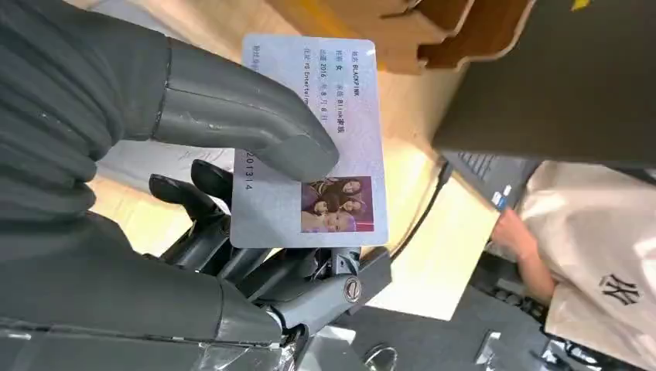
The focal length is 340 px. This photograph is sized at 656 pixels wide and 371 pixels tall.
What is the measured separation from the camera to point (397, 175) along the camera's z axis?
0.376 metres

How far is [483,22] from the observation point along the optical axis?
21.0 centimetres

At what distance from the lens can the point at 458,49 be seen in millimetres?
218

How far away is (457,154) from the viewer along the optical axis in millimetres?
407

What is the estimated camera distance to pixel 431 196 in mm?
424

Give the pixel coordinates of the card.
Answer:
[356,143]

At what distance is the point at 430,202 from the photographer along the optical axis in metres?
0.420

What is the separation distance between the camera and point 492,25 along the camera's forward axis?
0.674ft
